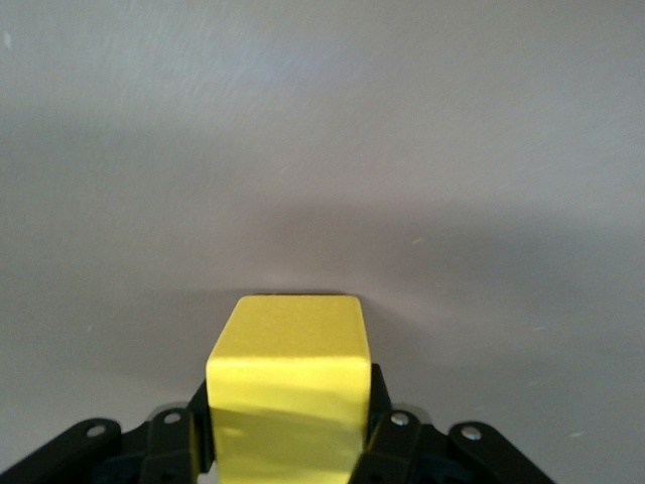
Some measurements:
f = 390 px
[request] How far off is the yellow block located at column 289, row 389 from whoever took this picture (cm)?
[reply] 11.7 centimetres
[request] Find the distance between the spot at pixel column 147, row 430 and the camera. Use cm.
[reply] 11.1 centimetres
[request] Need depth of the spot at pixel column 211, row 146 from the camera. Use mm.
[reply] 154 millimetres
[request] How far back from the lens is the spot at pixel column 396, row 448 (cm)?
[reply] 10.1 centimetres
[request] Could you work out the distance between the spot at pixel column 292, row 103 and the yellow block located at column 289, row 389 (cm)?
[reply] 10.2 centimetres
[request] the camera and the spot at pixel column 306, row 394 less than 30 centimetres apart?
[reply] yes
